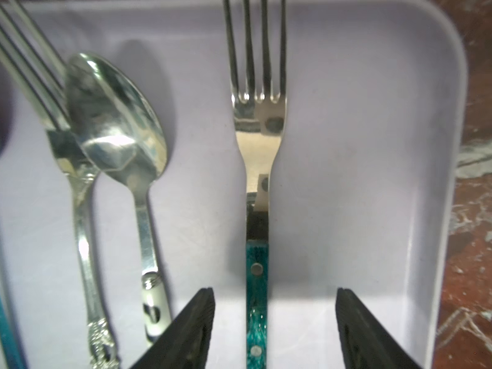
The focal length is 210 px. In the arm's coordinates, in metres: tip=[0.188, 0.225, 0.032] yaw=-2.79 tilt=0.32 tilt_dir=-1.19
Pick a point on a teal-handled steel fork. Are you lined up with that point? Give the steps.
Teal-handled steel fork: pixel (257, 143)
Spot straight below the gripper: (275, 274)
Gap right in the picture ~ -0.010 m
Gap up in the picture ~ 0.066 m
Picture right, in the arm's axes = (cos(yaw), sin(yaw)) = (cos(-2.79), sin(-2.79)) = (-0.939, -0.344)
Picture up, in the arm's axes = (-sin(yaw), cos(yaw)) = (0.344, -0.939)
Move = gap right * picture right + gap up * picture up = -0.010 * (-0.939, -0.344) + 0.066 * (0.344, -0.939) = (0.032, -0.059) m
Goal = tip + move = (0.188, 0.225) + (0.032, -0.059) = (0.220, 0.166) m
Distance to move = sqrt(0.032**2 + (-0.059)**2) = 0.067 m
Lined up (within 0.02 m)? 0.067 >= 0.02, so no
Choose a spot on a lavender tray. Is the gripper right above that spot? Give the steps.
Lavender tray: pixel (366, 159)
Spot straight below the gripper: (275, 274)
Gap right in the picture ~ 0.044 m
Gap up in the picture ~ 0.059 m
Picture right, in the arm's axes = (cos(yaw), sin(yaw)) = (cos(-2.79), sin(-2.79)) = (-0.939, -0.344)
Picture up, in the arm's axes = (-sin(yaw), cos(yaw)) = (0.344, -0.939)
Move = gap right * picture right + gap up * picture up = 0.044 * (-0.939, -0.344) + 0.059 * (0.344, -0.939) = (-0.021, -0.071) m
Goal = tip + move = (0.188, 0.225) + (-0.021, -0.071) = (0.167, 0.154) m
Distance to move = sqrt((-0.021)**2 + (-0.071)**2) = 0.074 m
Lined up (within 0.02 m)? 0.074 >= 0.02, so no
